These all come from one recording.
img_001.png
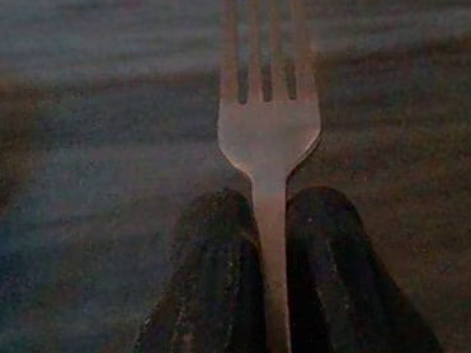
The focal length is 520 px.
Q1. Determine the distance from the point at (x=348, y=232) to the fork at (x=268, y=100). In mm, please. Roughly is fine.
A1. 60

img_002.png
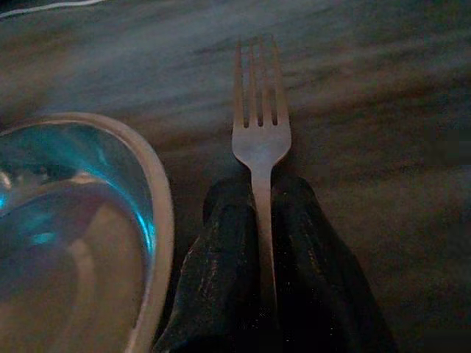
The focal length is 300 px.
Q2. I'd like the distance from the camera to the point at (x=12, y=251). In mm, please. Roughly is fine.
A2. 129

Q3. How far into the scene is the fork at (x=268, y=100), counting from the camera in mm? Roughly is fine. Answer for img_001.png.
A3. 129

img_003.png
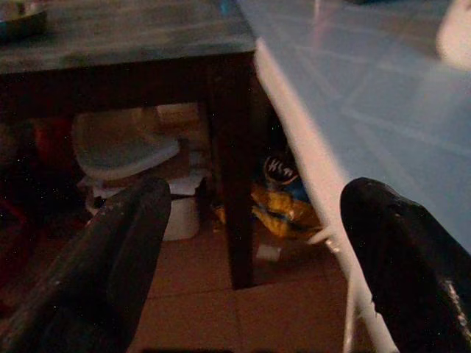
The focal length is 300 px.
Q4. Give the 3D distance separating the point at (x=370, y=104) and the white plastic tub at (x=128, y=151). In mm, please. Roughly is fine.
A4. 793

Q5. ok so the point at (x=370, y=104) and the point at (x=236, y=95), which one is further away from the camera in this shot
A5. point at (x=236, y=95)

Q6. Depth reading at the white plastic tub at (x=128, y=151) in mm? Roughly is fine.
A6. 897

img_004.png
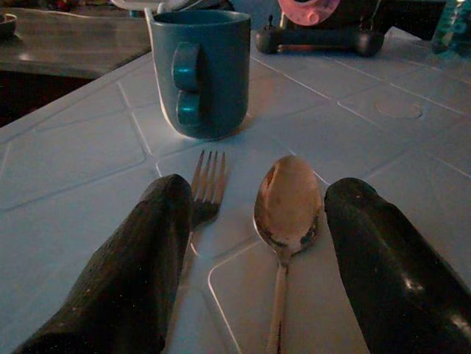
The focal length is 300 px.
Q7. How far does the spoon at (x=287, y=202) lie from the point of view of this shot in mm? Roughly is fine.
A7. 161

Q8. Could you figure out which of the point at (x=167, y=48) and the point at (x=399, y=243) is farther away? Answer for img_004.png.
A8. point at (x=167, y=48)

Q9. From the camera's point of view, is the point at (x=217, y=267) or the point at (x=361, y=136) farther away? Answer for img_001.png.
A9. point at (x=361, y=136)

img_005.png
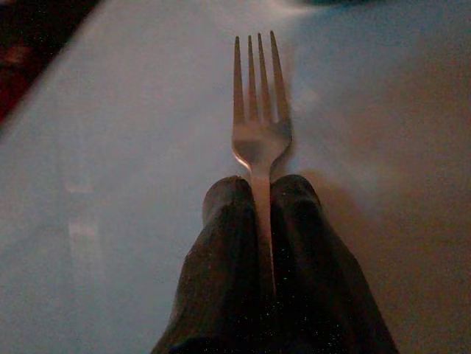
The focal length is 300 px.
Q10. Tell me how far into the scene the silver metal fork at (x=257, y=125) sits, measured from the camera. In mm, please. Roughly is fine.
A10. 116

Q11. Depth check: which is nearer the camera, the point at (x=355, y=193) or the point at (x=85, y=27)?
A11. point at (x=355, y=193)

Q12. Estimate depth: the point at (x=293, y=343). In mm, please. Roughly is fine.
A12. 64

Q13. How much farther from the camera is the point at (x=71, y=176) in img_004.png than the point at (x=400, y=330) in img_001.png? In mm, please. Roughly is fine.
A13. 145

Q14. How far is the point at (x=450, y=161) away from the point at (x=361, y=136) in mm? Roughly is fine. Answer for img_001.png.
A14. 25

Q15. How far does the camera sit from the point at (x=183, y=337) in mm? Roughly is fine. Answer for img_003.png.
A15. 789

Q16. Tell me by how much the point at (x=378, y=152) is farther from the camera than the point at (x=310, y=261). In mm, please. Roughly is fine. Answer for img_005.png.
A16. 31

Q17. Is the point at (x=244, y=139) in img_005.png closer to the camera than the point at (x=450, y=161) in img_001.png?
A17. Yes

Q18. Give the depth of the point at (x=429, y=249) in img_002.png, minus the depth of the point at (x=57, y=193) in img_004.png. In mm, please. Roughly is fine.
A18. -106

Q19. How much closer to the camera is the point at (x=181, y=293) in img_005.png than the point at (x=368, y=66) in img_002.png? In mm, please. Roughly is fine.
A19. 77

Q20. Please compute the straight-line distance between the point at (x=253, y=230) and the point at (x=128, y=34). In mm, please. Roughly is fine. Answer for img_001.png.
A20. 159

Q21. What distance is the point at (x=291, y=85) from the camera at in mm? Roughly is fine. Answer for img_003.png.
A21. 258

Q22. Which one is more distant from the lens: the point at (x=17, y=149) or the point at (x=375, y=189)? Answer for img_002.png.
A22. point at (x=17, y=149)

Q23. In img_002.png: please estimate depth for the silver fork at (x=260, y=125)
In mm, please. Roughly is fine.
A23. 125

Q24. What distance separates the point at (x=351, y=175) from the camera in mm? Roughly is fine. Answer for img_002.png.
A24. 107

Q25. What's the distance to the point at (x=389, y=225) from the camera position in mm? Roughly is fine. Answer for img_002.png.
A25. 94

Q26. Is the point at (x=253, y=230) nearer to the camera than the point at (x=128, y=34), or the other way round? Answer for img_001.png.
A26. point at (x=253, y=230)

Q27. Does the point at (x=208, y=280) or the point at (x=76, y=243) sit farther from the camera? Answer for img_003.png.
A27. point at (x=208, y=280)

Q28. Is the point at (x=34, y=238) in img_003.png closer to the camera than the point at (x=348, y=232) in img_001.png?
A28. No

